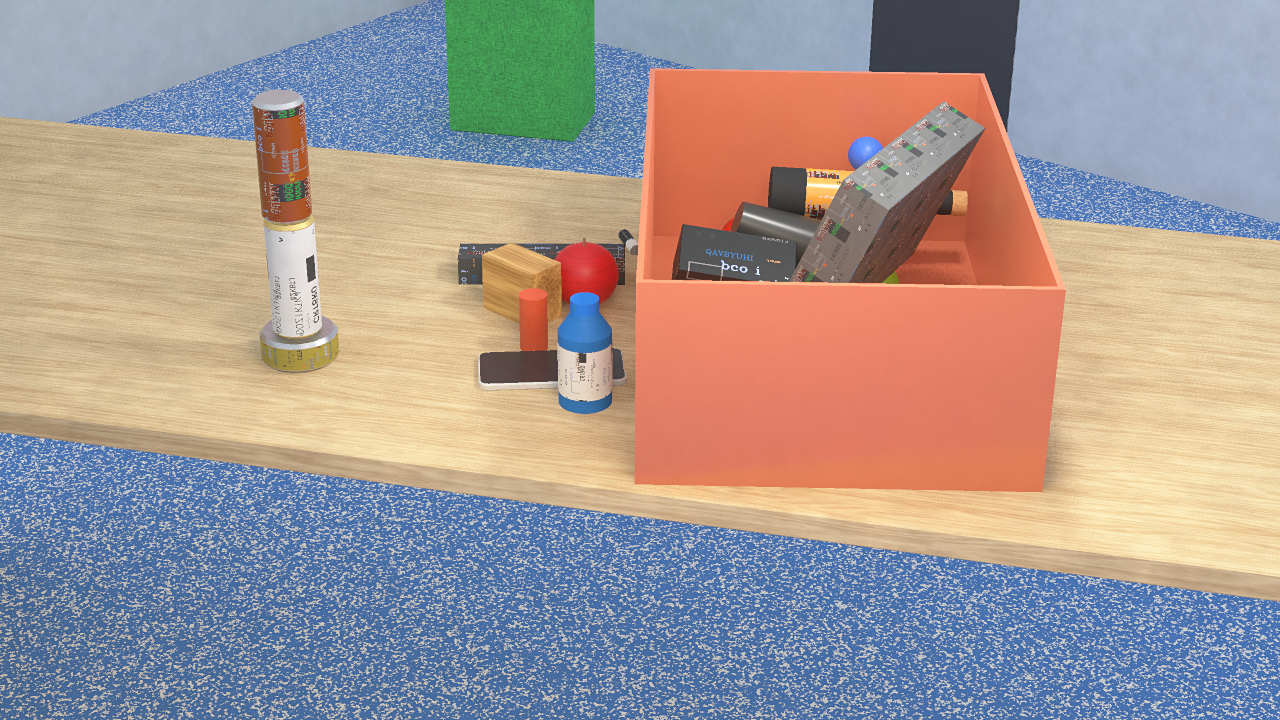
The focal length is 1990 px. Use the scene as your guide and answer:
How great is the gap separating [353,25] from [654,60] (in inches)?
35.29

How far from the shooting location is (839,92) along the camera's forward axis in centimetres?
239.4

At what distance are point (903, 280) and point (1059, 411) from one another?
1.114 feet

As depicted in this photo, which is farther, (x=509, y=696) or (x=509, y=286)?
(x=509, y=696)

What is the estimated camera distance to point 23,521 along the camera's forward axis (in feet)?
10.89

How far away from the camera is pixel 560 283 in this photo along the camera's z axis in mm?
2271

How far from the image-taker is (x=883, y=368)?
1896 millimetres

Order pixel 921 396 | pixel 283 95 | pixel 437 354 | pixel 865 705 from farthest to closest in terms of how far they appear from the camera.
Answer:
pixel 865 705 > pixel 437 354 > pixel 283 95 > pixel 921 396

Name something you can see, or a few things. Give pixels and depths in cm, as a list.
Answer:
- battery (629, 241): 244.7 cm
- ball (863, 151): 233.9 cm

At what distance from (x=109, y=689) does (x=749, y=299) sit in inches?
57.85

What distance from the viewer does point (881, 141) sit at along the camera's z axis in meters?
2.42

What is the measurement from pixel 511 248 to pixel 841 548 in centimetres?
116.5

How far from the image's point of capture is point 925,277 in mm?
2385

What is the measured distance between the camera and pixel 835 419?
192.3 centimetres

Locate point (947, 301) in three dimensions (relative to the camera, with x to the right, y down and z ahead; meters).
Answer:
(0.287, -0.055, 1.862)

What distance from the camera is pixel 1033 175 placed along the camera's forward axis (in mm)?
4693

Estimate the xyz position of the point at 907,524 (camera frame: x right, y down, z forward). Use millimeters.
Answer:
(255, 157, 1901)
